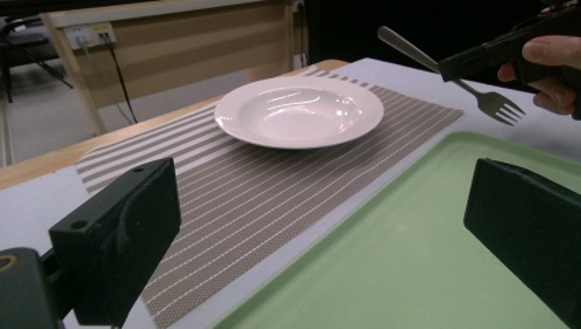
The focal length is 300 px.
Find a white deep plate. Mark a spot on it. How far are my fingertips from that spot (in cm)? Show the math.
Where the fingertips would meet: pixel (315, 184), depth ≈ 11.4 cm
White deep plate: pixel (293, 113), depth ≈ 42.7 cm
Forward = object depth - fingertip depth = 42.7 - 11.4 = 31.3 cm
Right of the fingertips ≈ -0.4 cm
Down from the fingertips ≈ -8.1 cm
Straight-line distance = √(forward² + right² + down²) = √(31.3² + (-0.4)² + (-8.1)²) = 32.3 cm
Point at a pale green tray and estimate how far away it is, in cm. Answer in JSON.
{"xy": [400, 270], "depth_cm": 21.5}
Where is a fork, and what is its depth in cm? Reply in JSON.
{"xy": [496, 106], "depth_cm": 31.4}
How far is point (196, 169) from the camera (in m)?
0.333
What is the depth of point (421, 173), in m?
0.307
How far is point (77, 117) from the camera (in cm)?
214.2
